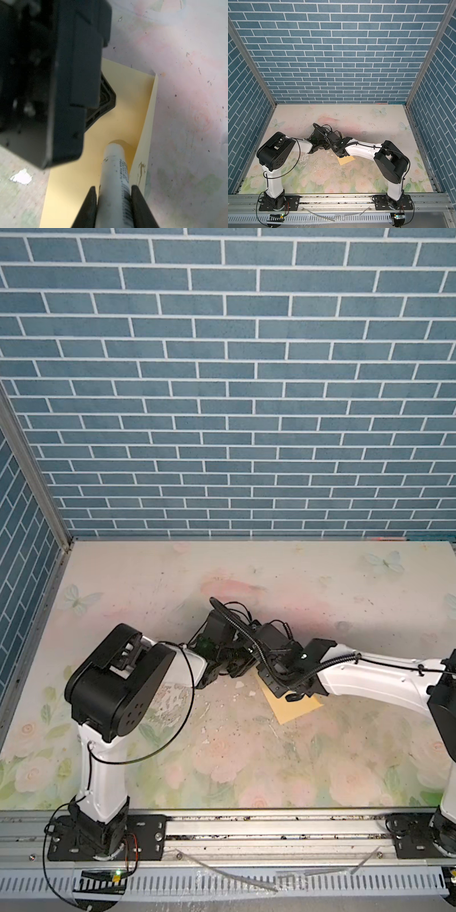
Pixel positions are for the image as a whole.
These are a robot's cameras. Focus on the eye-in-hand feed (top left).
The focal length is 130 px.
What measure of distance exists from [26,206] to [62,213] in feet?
0.11

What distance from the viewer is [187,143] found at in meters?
0.18

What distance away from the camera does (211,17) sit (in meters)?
0.22

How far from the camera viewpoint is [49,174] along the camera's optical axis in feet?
0.41

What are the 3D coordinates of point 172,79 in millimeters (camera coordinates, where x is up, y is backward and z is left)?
(45, -184, -83)

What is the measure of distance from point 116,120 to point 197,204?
0.547ft

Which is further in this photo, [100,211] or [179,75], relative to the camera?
[179,75]

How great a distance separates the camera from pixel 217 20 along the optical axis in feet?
0.73

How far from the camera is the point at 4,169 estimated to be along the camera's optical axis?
115 millimetres

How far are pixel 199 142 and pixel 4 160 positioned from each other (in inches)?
9.48

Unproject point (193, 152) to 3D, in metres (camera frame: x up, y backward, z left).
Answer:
(-0.053, -0.186, -0.115)

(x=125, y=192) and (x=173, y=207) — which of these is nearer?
(x=125, y=192)

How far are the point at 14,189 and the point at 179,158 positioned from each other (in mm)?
195

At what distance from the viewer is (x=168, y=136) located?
17.4cm

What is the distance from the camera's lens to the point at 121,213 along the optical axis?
2.45 inches

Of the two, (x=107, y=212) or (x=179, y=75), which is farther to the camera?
(x=179, y=75)

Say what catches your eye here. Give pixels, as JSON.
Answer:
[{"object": "small dark squiggle", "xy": [141, 166]}, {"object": "white glue stick", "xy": [116, 167]}]

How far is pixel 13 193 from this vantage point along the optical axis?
11.6 cm
